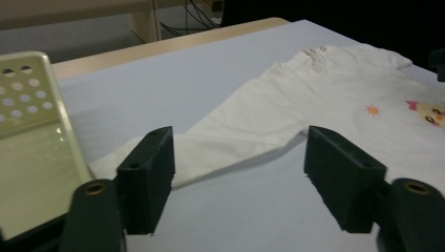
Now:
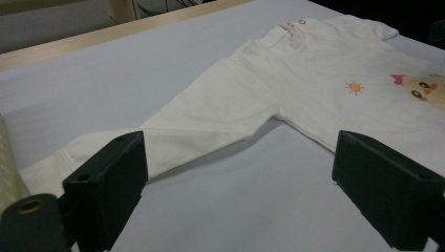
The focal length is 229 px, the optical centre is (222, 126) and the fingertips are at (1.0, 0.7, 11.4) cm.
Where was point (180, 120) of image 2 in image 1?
[220, 130]
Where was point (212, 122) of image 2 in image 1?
[248, 133]
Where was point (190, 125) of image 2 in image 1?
[229, 134]
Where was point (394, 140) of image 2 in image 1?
[409, 158]
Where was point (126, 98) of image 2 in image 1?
[170, 107]
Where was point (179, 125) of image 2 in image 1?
[220, 134]
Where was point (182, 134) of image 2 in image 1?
[224, 142]
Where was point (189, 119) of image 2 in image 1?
[227, 129]
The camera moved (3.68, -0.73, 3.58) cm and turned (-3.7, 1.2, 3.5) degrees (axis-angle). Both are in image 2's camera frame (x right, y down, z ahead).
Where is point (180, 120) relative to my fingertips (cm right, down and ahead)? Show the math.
Match in image 1: (220, 130)
Lens distortion: small
Without the rotation = (220, 130) rotated by (3.7, -1.2, -3.5) degrees = (215, 115)
Parallax in x = 215 - 180 = 35 px
Pixels from centre = 215 - 222 = -7 px
Depth = (focal length · move right - pixels from centre · move ahead) / parallax = (229 · 3.68 - (-7) · 3.58) / 35 = (842.72 - (-25.06)) / 35 = 867.78 / 35 = 24.8 cm
Right of the camera = (x - centre x) · depth / focal length = (180 - 222) · 24.8 / 229 = -4.5 cm
Down from the camera = (y - centre y) · depth / focal length = (120 - 126) · 24.8 / 229 = -0.6 cm
Offset = (right, down, depth) - fingertips = (-4.5, -0.6, 24.8) - (1.0, 0.7, 11.4) = (-5.5, -1.3, 13.4) cm
Between the fingers? no
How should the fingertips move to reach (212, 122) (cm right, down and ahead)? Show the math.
Match in image 1: (248, 133)
Lens distortion: small
Without the rotation = (248, 133) rotated by (3.7, -1.2, -3.5) degrees = (243, 117)
Parallax in x = 243 - 212 = 31 px
Pixels from centre = 243 - 222 = 21 px
Depth = (focal length · move right - pixels from centre · move ahead) / parallax = (229 · 3.68 - 21 · 3.58) / 31 = (842.72 - 75.18) / 31 = 767.54 / 31 = 24.8 cm
Right of the camera = (x - centre x) · depth / focal length = (212 - 222) · 24.8 / 229 = -1.1 cm
Down from the camera = (y - centre y) · depth / focal length = (122 - 126) · 24.8 / 229 = -0.4 cm
Offset = (right, down, depth) - fingertips = (-1.1, -0.4, 24.8) - (1.0, 0.7, 11.4) = (-2.1, -1.1, 13.4) cm
Between the fingers? no
